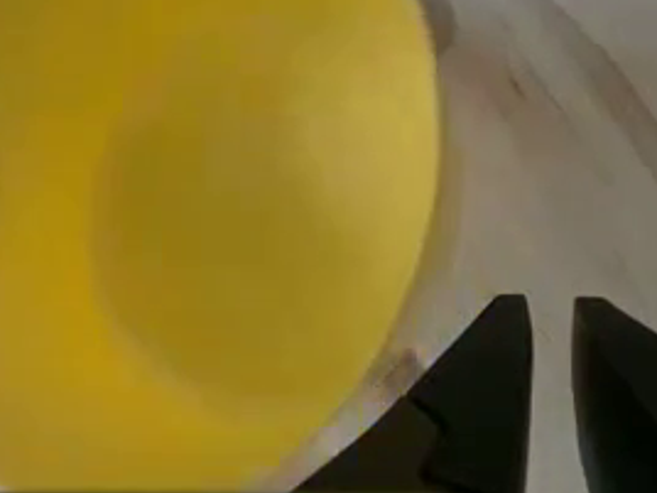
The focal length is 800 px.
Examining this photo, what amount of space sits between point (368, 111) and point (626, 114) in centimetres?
9.0

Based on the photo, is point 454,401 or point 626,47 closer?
point 454,401

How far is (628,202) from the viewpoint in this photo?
212 millimetres

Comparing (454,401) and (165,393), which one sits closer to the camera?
(454,401)

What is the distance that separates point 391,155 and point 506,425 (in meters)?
0.095

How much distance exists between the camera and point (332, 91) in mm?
165

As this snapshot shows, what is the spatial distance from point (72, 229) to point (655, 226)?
0.148 m

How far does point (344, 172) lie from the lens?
0.166 meters

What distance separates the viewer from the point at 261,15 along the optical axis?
0.554ft

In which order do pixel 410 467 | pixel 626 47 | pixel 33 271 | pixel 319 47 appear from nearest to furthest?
pixel 410 467 → pixel 319 47 → pixel 33 271 → pixel 626 47

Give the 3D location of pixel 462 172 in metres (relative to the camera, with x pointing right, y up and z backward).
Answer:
(0.039, 0.022, -0.229)

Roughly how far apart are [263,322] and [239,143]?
0.039 metres

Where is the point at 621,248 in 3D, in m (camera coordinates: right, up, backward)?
(0.082, -0.001, -0.214)

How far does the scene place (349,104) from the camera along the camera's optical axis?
0.534 ft

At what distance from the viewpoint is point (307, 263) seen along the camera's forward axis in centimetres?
17.0

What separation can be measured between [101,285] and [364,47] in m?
0.079

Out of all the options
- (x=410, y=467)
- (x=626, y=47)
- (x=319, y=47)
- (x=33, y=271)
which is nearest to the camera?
(x=410, y=467)

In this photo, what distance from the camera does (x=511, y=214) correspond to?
225 mm

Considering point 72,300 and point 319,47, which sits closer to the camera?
point 319,47

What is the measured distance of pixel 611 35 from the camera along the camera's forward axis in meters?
0.209

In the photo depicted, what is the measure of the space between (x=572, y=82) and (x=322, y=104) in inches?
3.38

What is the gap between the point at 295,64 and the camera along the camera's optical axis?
16.8cm

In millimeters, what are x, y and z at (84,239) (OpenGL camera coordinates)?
(-52, 2, -188)
